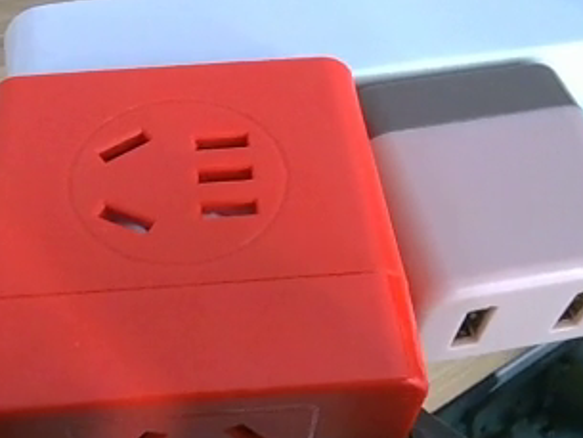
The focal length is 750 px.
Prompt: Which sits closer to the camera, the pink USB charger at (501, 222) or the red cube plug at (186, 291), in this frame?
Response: the red cube plug

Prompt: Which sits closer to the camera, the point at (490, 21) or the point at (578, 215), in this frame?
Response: the point at (578, 215)

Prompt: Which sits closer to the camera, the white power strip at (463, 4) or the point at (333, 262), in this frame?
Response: the point at (333, 262)

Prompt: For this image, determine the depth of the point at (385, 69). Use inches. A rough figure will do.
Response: 5 inches

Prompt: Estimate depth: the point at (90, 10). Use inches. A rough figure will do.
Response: 5 inches

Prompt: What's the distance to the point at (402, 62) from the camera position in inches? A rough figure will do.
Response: 5 inches

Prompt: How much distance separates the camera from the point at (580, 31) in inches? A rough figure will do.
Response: 6 inches

